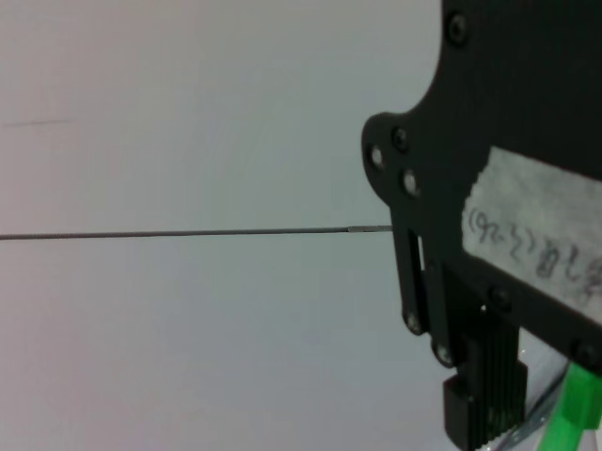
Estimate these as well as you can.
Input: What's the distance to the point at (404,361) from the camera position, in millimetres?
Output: 416 mm.
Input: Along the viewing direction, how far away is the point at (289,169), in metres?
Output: 0.421 m.
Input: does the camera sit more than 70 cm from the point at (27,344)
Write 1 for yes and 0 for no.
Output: 0
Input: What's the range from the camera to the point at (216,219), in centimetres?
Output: 41.8 cm.
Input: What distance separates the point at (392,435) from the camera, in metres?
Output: 0.415 m.
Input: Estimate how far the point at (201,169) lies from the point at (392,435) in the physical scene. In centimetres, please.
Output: 23.7 cm.
